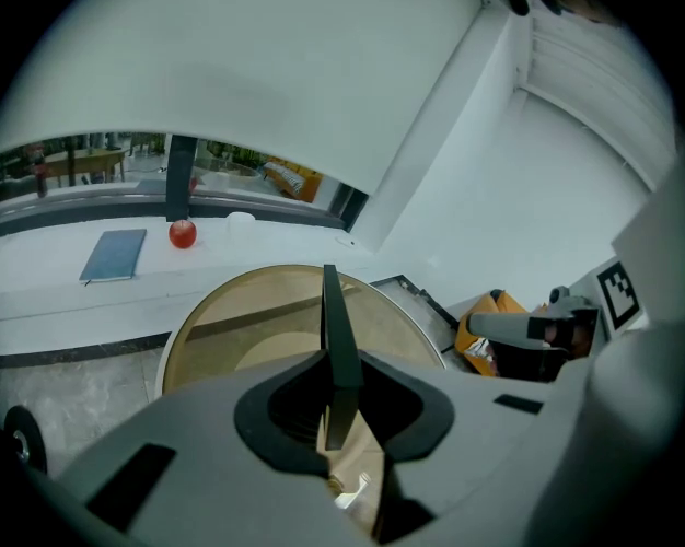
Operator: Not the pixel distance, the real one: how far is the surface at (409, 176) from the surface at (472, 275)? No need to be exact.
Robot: It's about 127 centimeters.
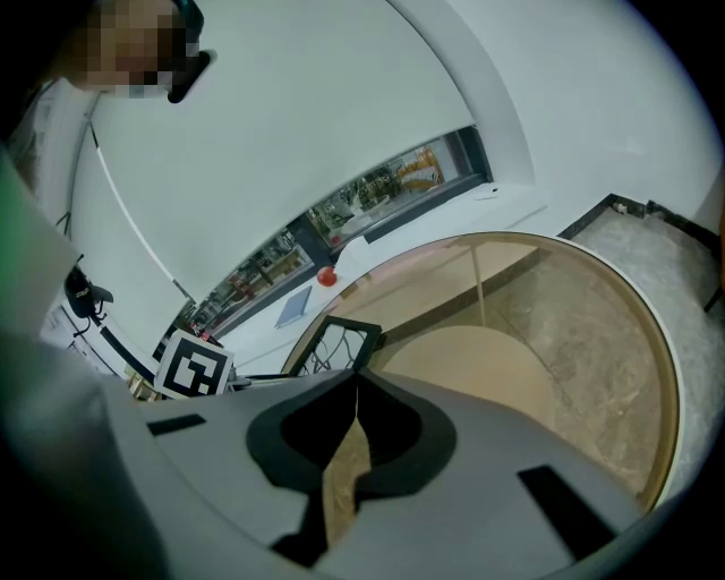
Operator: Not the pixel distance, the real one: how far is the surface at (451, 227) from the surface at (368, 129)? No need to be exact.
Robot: It's about 46 centimeters.
